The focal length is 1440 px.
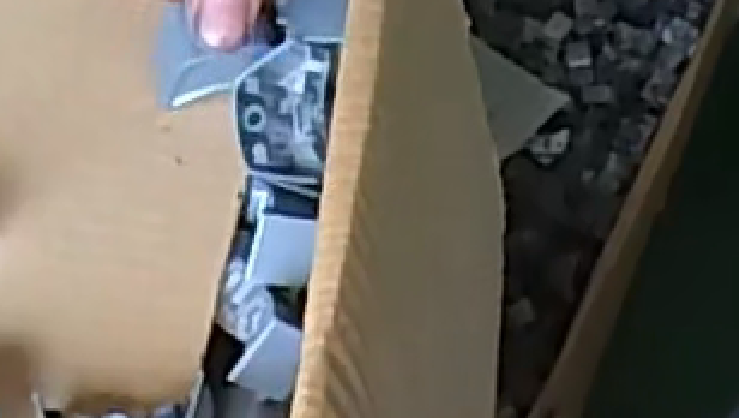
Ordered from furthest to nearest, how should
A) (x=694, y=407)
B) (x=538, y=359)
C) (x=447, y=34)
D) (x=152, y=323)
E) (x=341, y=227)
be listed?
(x=694, y=407)
(x=538, y=359)
(x=447, y=34)
(x=152, y=323)
(x=341, y=227)

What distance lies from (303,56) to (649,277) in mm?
978

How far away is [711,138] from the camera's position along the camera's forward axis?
1.369 m

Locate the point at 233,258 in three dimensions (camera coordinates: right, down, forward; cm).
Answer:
(-3.5, 1.3, 38.0)

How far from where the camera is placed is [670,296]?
1320mm

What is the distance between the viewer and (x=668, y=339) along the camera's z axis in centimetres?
130.6

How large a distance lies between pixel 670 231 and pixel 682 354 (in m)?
0.115

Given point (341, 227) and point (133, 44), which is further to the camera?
point (133, 44)

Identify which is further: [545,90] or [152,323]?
[545,90]

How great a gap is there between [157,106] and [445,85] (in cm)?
11.9

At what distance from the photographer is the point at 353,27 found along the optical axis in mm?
346

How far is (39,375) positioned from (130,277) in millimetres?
34

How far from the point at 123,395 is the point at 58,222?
0.181 ft

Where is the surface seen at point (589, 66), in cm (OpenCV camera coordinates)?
(17.9, -11.6, 116.9)

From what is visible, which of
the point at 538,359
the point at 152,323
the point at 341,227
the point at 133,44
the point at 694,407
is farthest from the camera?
the point at 694,407

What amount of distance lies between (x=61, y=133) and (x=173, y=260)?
0.055 metres

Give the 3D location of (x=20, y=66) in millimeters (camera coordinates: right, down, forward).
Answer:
(-101, -41, 418)

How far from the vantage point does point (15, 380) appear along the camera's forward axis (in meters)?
0.356

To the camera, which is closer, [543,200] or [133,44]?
[133,44]

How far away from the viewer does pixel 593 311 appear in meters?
1.028

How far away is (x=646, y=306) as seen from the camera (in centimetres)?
131.4

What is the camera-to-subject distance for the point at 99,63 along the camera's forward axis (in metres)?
0.414

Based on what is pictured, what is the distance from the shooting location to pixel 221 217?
38.4 cm
